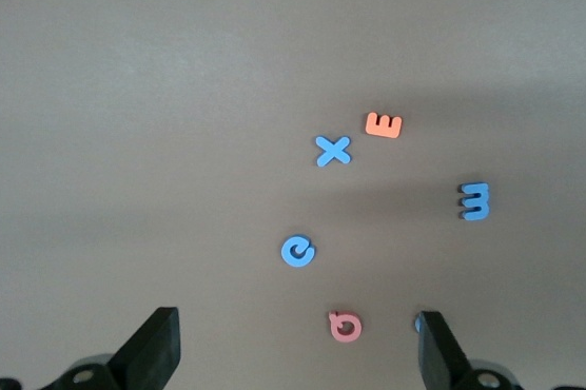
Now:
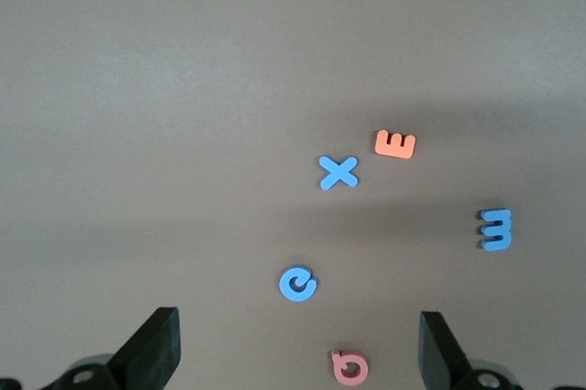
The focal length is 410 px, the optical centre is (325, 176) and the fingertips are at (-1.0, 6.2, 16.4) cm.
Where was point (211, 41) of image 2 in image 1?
[217, 33]
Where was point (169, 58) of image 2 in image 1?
[180, 49]
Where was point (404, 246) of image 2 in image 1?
[393, 216]
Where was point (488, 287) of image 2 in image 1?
[469, 253]
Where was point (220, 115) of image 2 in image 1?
[227, 100]
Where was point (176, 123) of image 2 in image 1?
[187, 108]
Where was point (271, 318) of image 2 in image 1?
[273, 283]
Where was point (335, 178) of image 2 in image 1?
[330, 156]
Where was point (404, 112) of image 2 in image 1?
[391, 96]
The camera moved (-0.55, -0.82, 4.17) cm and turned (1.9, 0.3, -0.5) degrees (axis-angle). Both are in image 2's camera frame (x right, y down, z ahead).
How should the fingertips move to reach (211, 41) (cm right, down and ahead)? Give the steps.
In image 1: (217, 33)
Lens distortion: small
Without the rotation = (217, 33) rotated by (-1.9, -0.3, 0.5) degrees = (217, 47)
Shift in x = 217 - 211 = 6 px, too small to triangulate
Depth by eye ~ 33.5 cm
Right of the camera = (x - centre x) * depth / focal length = (211 - 325) * 33.5 / 410 = -9.3 cm
Down from the camera = (y - centre y) * depth / focal length = (41 - 176) * 33.5 / 410 = -11.0 cm
Offset = (right, down, depth) - fingertips = (-9.3, -11.0, 33.5) - (-1.0, 6.2, 16.4) = (-8.3, -17.2, 17.1) cm
Would closing now pinch that exact spot? no
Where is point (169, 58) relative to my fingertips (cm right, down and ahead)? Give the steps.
In image 1: (180, 49)
Lens distortion: small
Without the rotation = (180, 49) rotated by (-1.9, -0.3, 0.5) degrees = (180, 62)
Shift in x = 180 - 169 = 11 px
Pixels from centre = 180 - 325 = -145 px
Depth = (focal length * move right - pixels from centre * move ahead) / shift = (410 * (-0.55) - (-145) * 4.17) / 11 = (-225.5 - (-604.65)) / 11 = 379.15 / 11 = 34.5 cm
Right of the camera ~ -13.3 cm
Down from the camera ~ -10.0 cm
Offset = (right, down, depth) - fingertips = (-13.3, -10.0, 34.5) - (-1.0, 6.2, 16.4) = (-12.3, -16.2, 18.1) cm
Would closing now pinch that exact spot? no
